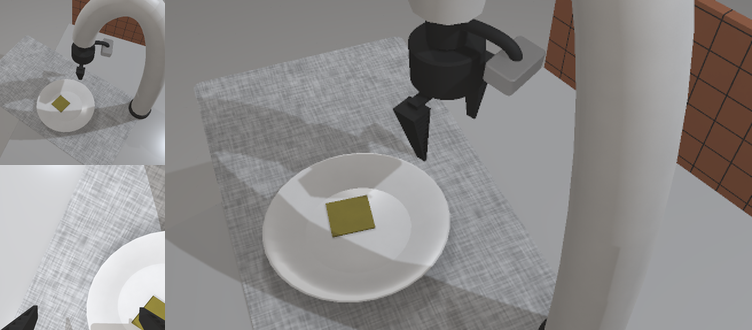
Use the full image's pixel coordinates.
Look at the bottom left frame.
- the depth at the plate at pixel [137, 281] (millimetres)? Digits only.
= 249
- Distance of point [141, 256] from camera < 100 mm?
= No
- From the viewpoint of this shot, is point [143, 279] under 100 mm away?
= No
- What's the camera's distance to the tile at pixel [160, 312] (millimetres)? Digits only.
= 253
